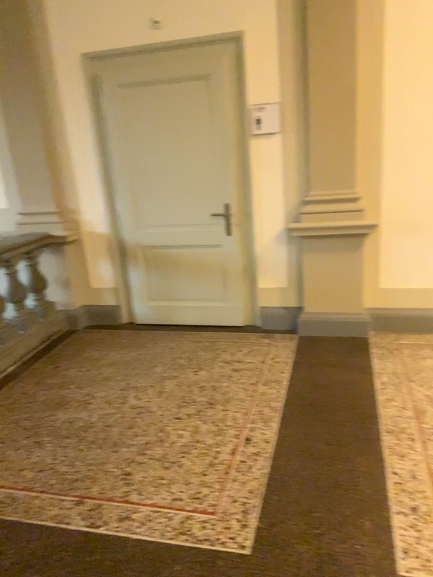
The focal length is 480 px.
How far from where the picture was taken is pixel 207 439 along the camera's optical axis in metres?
2.60

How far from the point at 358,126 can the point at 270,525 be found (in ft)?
8.95

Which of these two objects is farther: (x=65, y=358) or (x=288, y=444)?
(x=65, y=358)

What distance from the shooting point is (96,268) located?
4.34 m

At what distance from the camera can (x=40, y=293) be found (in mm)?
4332

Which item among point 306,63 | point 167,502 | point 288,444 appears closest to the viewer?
point 167,502

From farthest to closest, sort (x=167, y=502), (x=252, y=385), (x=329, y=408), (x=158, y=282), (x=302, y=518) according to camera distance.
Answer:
(x=158, y=282)
(x=252, y=385)
(x=329, y=408)
(x=167, y=502)
(x=302, y=518)

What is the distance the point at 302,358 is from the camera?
3447mm

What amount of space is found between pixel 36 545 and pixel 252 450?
108 centimetres

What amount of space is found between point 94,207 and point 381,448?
2979mm

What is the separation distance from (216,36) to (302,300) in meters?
2.10

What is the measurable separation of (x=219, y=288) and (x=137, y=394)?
1.30m

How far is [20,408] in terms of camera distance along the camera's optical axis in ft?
10.1

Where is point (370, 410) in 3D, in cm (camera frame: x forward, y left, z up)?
(273, -88, -73)

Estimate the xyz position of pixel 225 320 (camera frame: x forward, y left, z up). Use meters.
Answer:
(4.17, -0.09, -0.33)

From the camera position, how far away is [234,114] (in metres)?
3.64

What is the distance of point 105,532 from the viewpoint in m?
2.02

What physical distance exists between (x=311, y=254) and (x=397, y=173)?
33.6 inches

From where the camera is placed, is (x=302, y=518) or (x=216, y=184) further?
(x=216, y=184)

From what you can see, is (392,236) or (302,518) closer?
(302,518)

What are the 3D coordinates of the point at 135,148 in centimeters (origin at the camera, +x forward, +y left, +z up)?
(388, 65, 109)

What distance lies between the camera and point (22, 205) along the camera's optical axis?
4.21m

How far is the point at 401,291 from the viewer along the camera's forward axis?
3791 mm
